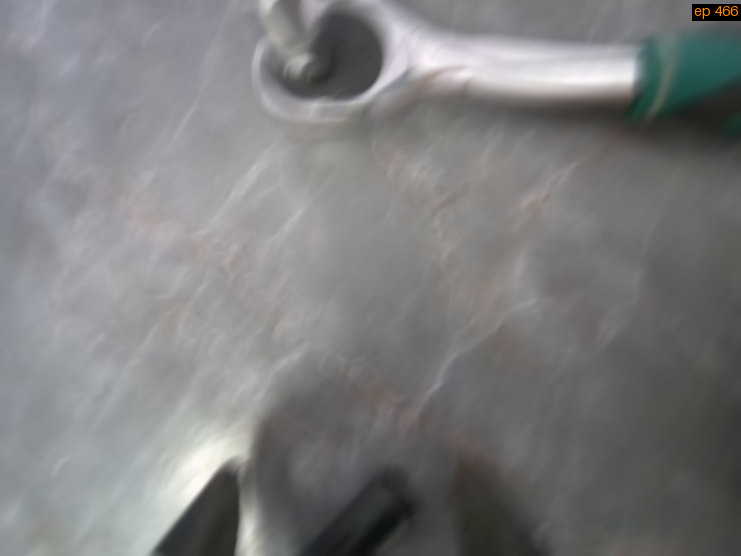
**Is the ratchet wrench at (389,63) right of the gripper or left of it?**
right

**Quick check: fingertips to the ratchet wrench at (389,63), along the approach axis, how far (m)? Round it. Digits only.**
0.04

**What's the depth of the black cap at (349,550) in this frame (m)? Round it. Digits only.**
0.09

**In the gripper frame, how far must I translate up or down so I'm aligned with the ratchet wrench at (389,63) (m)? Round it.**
0.08 up

